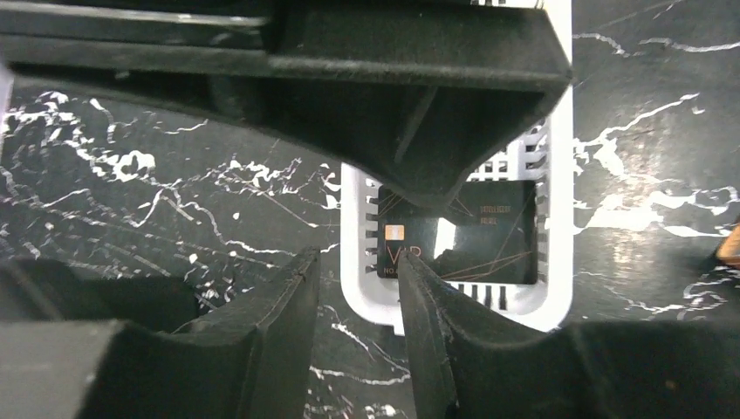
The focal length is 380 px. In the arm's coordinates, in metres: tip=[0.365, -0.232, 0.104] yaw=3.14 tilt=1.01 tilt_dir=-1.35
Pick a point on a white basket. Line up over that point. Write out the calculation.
White basket: pixel (535, 159)
Where the gripper would land: (404, 255)
Offset right in the picture ≈ 0.074 m
Offset up in the picture ≈ 0.052 m
Picture right, in the arm's axes = (cos(yaw), sin(yaw)) = (cos(3.14), sin(3.14)) = (-1.000, 0.002)
Picture up, in the arm's axes = (-sin(yaw), cos(yaw)) = (-0.002, -1.000)
Move = offset right * picture right + offset up * picture up = 0.074 * (-1.000, 0.002) + 0.052 * (-0.002, -1.000) = (-0.074, -0.052) m
Goal = tip + move = (0.365, -0.232) + (-0.074, -0.052) = (0.291, -0.284) m
Distance to move = sqrt((-0.074)^2 + (-0.052)^2) = 0.090 m
Lined up to begin with (within 0.02 m)? 0.090 >= 0.02, so no
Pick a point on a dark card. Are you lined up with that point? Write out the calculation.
Dark card: pixel (474, 239)
Where the gripper would land: (404, 255)
Offset right in the picture ≈ 0.041 m
Offset up in the picture ≈ 0.009 m
Picture right, in the arm's axes = (cos(yaw), sin(yaw)) = (cos(3.14), sin(3.14)) = (-1.000, 0.002)
Picture up, in the arm's axes = (-sin(yaw), cos(yaw)) = (-0.002, -1.000)
Move = offset right * picture right + offset up * picture up = 0.041 * (-1.000, 0.002) + 0.009 * (-0.002, -1.000) = (-0.041, -0.009) m
Goal = tip + move = (0.365, -0.232) + (-0.041, -0.009) = (0.324, -0.241) m
Distance to move = sqrt((-0.041)^2 + (-0.009)^2) = 0.042 m
Lined up (within 0.02 m)? 0.042 >= 0.02, so no
